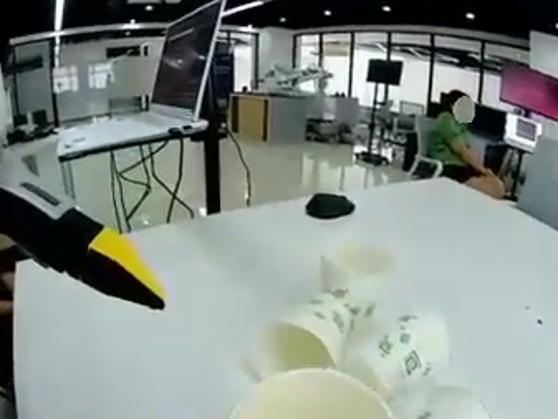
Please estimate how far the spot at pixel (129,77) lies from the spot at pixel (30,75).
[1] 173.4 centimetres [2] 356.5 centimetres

1

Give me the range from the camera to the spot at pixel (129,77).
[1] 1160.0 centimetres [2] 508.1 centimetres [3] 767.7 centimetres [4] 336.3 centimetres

2

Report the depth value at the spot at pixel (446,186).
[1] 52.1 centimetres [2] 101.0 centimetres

2

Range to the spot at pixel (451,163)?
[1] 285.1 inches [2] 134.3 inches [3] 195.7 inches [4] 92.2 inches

4

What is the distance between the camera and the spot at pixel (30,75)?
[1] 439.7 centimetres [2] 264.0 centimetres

1

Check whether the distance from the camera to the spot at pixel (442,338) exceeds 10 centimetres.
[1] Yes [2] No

1

